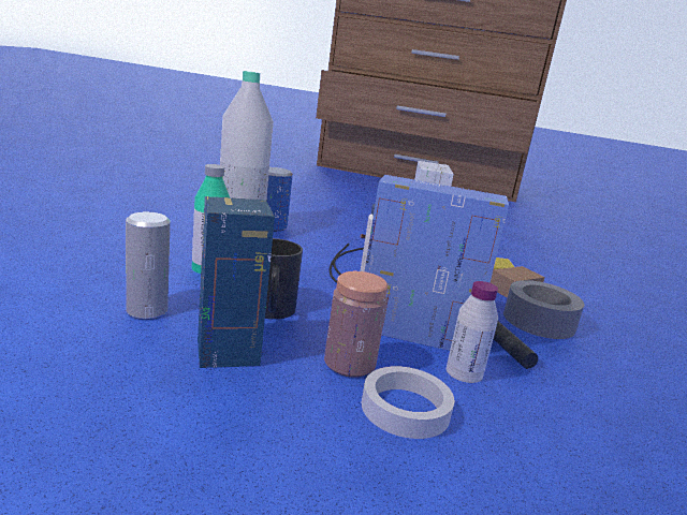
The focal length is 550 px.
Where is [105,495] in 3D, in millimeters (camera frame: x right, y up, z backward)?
(-193, -193, -444)

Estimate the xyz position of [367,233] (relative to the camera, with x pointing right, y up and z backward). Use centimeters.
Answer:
(3.7, 3.7, -83.8)

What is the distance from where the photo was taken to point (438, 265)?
2.357 ft

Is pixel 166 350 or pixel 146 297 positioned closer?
pixel 166 350

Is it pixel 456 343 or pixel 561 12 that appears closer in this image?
pixel 456 343

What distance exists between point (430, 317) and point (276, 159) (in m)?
1.247

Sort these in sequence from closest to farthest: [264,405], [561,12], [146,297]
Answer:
[264,405], [146,297], [561,12]

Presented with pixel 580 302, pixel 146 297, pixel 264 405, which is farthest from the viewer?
pixel 580 302

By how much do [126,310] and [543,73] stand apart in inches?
54.72

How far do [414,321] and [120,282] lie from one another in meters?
0.436

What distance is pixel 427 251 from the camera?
716mm

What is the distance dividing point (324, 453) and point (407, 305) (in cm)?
27.2

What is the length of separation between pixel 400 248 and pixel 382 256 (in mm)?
28

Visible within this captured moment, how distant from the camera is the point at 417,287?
73.4cm

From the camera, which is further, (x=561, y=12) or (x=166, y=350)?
(x=561, y=12)

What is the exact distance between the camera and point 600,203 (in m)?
1.918

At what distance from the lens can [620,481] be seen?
21.52 inches

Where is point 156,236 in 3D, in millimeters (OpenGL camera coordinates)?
(-233, 26, -681)

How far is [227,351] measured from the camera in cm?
63.3

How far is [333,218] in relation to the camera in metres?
1.287

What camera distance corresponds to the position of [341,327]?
634 mm

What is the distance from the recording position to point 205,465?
490 mm

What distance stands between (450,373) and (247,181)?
1.613 ft
